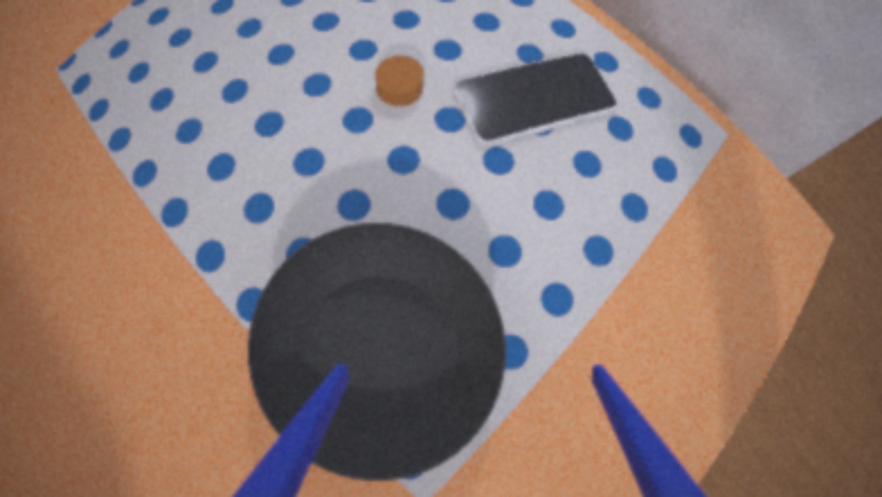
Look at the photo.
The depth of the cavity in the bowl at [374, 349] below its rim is 4 centimetres.
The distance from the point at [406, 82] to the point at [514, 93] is 9 centimetres.
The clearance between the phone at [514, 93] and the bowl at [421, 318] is 11 centimetres.
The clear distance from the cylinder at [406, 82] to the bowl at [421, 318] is 13 centimetres.
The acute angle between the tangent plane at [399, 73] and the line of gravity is 90 deg.
